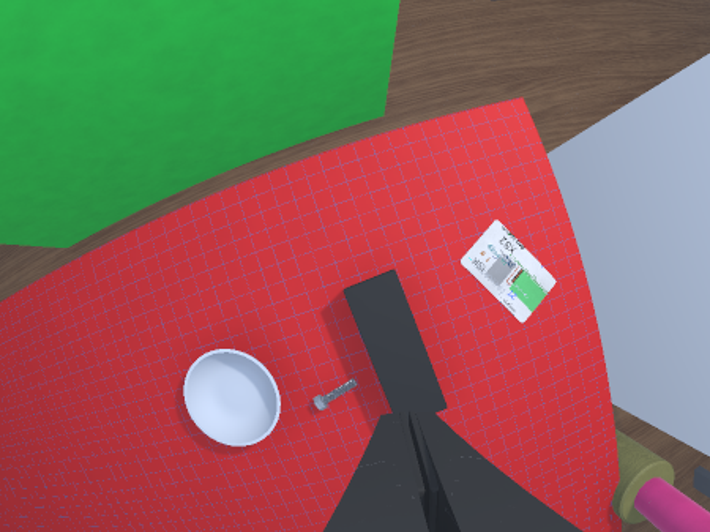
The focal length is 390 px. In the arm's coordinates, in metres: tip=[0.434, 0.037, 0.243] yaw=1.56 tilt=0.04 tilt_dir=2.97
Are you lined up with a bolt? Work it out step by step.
Bolt: at (333, 395)
Where the gripper would land: (377, 324)
Gap right in the image ≈ -0.040 m
Gap up in the image ≈ -0.066 m
Image right, in the arm's axes = (cos(yaw), sin(yaw)) = (cos(1.56), sin(1.56)) = (0.011, 1.000)
Image up, in the arm's axes = (-sin(yaw), cos(yaw)) = (-1.000, 0.011)
Move = gap right * image right + gap up * image up = -0.040 * (0.011, 1.000) + (-0.066) * (-1.000, 0.011) = (0.066, -0.041) m
New position = tip + move = (0.434, 0.037) + (0.066, -0.041) = (0.500, -0.004) m
Length of the move = sqrt(0.066^2 + (-0.041)^2) = 0.078 m
Lined up (within 0.02 m)? 0.078 >= 0.02, so no
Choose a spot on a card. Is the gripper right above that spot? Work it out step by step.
Card: at (508, 270)
Where the gripper would land: (377, 324)
Gap right in the image ≈ 0.125 m
Gap up in the image ≈ 0.039 m
Image right, in the arm's axes = (cos(yaw), sin(yaw)) = (cos(1.56), sin(1.56)) = (0.011, 1.000)
Image up, in the arm's axes = (-sin(yaw), cos(yaw)) = (-1.000, 0.011)
Move = gap right * image right + gap up * image up = 0.125 * (0.011, 1.000) + 0.039 * (-1.000, 0.011) = (-0.038, 0.125) m
New position = tip + move = (0.434, 0.037) + (-0.038, 0.125) = (0.396, 0.162) m
Length of the move = sqrt((-0.038)^2 + 0.125^2) = 0.131 m
Lined up (within 0.02 m)? 0.131 >= 0.02, so no
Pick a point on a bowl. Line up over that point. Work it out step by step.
Bowl: at (232, 397)
Where the gripper would land: (377, 324)
Gap right in the image ≈ -0.137 m
Gap up in the image ≈ -0.070 m
Image right, in the arm's axes = (cos(yaw), sin(yaw)) = (cos(1.56), sin(1.56)) = (0.011, 1.000)
Image up, in the arm's axes = (-sin(yaw), cos(yaw)) = (-1.000, 0.011)
Move = gap right * image right + gap up * image up = -0.137 * (0.011, 1.000) + (-0.070) * (-1.000, 0.011) = (0.068, -0.138) m
New position = tip + move = (0.434, 0.037) + (0.068, -0.138) = (0.502, -0.101) m
Length of the move = sqrt(0.068^2 + (-0.138)^2) = 0.154 m
Lined up before the move (within 0.02 m)? 0.154 >= 0.02, so no
